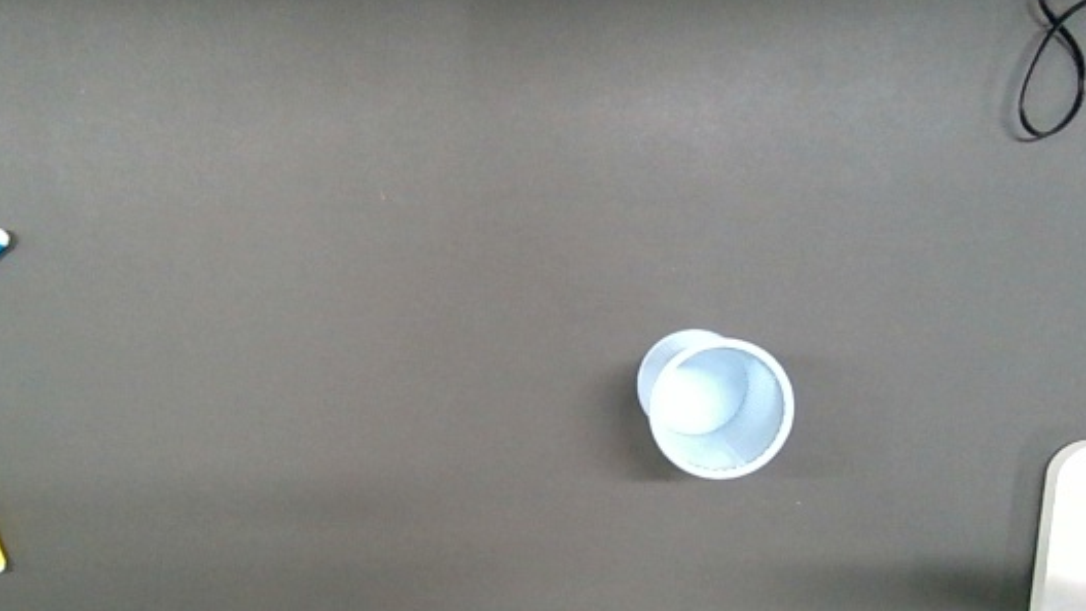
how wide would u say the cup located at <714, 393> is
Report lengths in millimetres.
93 mm

